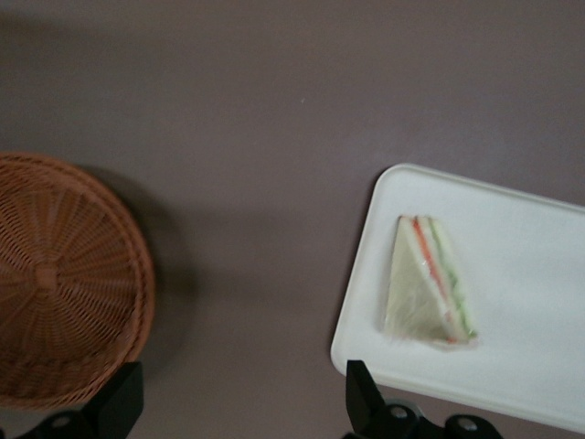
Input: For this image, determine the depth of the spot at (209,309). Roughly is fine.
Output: approximately 44 centimeters
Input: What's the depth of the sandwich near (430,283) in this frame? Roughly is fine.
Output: approximately 43 centimeters
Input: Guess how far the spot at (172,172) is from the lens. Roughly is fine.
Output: approximately 42 centimeters
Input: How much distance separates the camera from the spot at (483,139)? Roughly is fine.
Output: approximately 41 centimeters
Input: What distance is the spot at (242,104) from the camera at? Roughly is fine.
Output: approximately 41 centimeters
